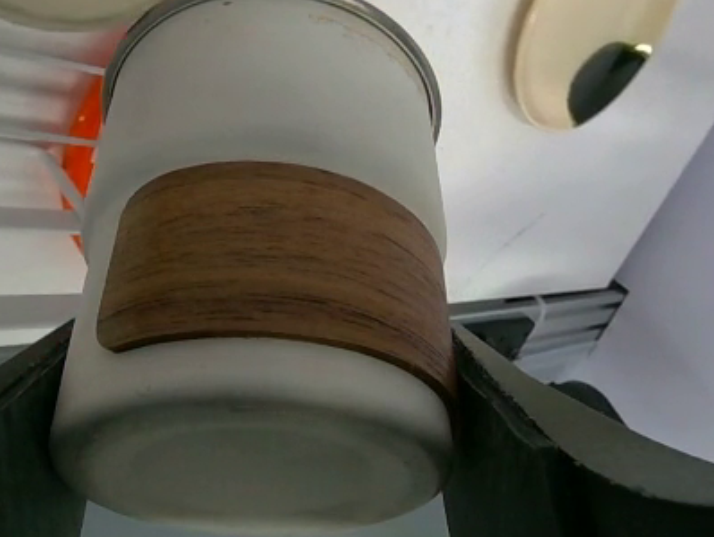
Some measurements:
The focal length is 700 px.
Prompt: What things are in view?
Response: Banded cup, gripper fingers, white rack, orange object, cream object with dark spot

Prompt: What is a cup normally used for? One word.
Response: Drinking

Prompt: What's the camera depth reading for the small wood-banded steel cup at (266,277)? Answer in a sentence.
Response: In this image, the depth of the small wood-banded steel cup at (266,277) is roughly 0.096m.

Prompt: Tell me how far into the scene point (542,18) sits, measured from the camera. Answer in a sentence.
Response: As far as I can tell, point (542,18) is 0.418m from the camera.

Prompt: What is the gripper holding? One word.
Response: Cup

